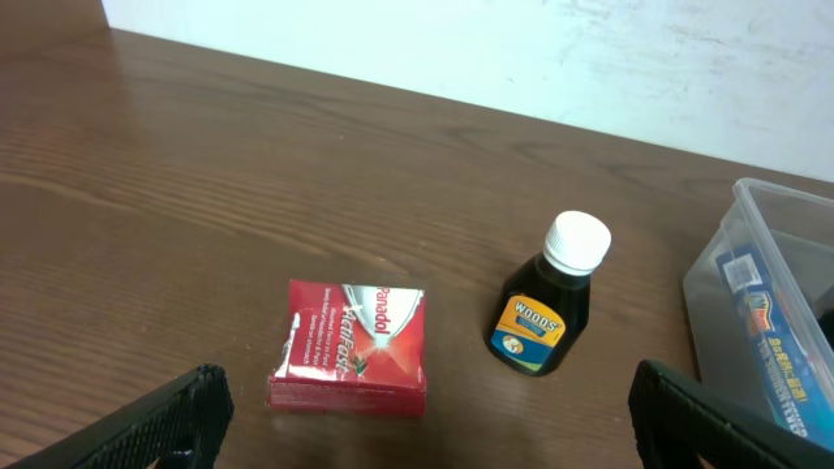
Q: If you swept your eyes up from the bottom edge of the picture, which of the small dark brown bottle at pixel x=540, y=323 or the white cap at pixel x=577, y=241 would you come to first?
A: The small dark brown bottle.
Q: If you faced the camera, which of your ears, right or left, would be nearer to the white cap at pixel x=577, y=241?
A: Left.
